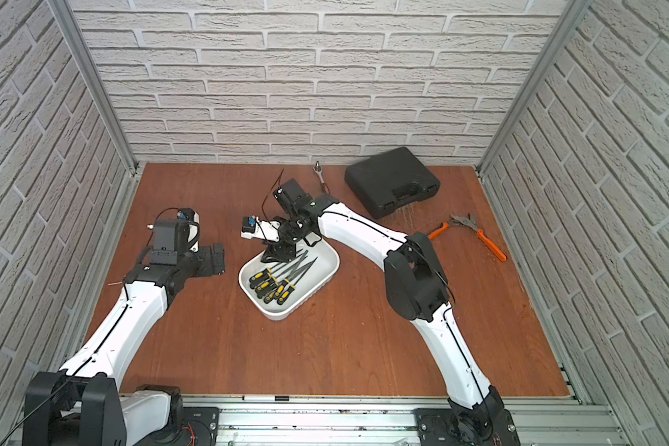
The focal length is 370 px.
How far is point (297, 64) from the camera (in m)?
0.991
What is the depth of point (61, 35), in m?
0.894
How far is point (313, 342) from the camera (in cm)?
87.3
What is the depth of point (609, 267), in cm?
77.5
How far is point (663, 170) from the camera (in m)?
0.662
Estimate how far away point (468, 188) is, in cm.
118.1
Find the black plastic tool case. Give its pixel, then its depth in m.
(384, 183), 1.139 m
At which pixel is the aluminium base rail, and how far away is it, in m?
(319, 442), 0.752 m
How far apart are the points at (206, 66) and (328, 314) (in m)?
0.725
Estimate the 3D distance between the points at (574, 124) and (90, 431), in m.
1.099
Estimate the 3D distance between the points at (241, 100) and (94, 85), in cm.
40.0
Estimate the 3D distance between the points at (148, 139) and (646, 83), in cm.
123.0
